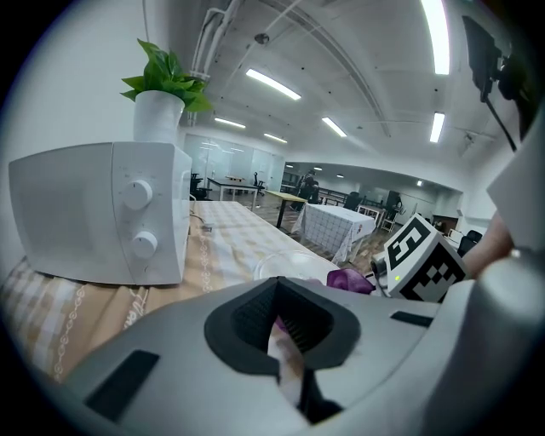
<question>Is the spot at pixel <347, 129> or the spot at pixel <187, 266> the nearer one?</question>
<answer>The spot at pixel <187, 266>.</answer>
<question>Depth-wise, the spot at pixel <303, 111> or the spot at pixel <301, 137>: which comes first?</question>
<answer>The spot at pixel <303, 111>.</answer>
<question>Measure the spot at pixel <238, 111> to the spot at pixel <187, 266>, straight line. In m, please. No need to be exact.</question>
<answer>About 5.9 m.</answer>
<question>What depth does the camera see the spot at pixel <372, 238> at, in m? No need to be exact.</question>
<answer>About 3.1 m.</answer>
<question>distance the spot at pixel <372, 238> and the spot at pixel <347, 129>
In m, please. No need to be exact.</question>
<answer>About 3.8 m.</answer>
